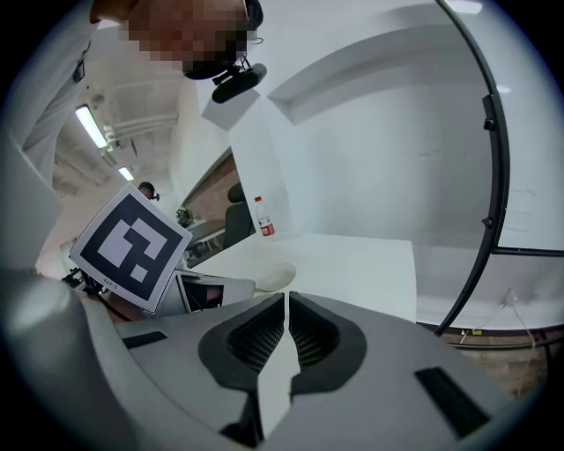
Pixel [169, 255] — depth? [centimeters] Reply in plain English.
It's about 8.0cm away.
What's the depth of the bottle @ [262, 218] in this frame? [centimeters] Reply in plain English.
Looks like 59.7cm.
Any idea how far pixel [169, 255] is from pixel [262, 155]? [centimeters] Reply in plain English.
~65.3cm
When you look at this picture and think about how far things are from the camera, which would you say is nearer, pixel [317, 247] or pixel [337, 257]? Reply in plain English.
The nearer one is pixel [337, 257].
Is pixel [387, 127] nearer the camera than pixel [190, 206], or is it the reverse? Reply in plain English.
That's pixel [387, 127].
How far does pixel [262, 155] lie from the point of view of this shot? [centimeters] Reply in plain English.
The camera is 61.4cm from pixel [262, 155].
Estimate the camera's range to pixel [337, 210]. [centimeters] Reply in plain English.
Close to 66.4cm.
